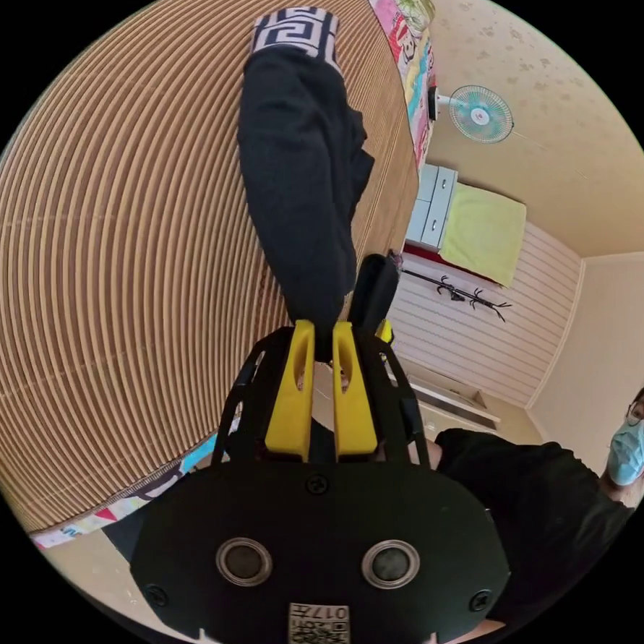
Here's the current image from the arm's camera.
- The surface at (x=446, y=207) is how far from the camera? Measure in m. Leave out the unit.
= 1.66
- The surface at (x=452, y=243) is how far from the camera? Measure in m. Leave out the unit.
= 1.81
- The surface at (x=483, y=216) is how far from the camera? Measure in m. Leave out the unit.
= 1.61
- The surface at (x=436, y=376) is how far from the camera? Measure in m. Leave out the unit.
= 2.56
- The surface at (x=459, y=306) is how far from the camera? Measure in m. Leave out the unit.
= 2.23
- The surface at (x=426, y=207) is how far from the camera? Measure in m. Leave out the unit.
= 1.74
